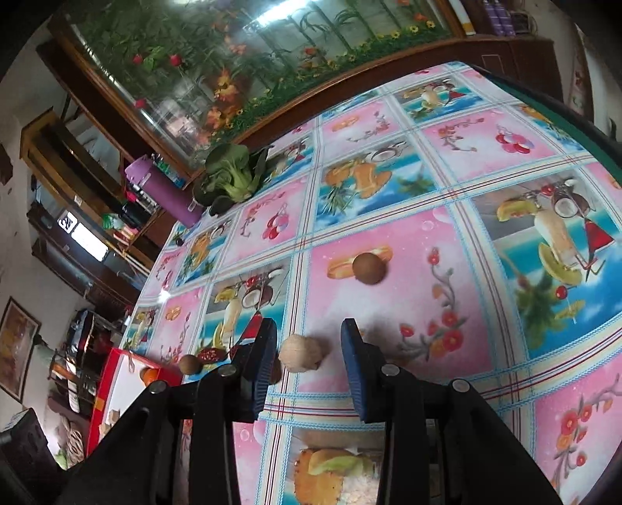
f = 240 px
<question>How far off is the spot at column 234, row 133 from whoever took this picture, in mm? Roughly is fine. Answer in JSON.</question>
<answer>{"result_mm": 1159}</answer>
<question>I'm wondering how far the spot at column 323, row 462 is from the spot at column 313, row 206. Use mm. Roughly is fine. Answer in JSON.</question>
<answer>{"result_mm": 241}</answer>
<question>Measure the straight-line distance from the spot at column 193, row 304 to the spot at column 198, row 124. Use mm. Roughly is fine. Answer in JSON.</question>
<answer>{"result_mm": 1297}</answer>
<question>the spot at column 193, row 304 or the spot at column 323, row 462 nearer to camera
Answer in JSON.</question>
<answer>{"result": "spot at column 323, row 462"}</answer>
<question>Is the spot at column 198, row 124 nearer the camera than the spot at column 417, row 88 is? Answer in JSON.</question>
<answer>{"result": false}</answer>
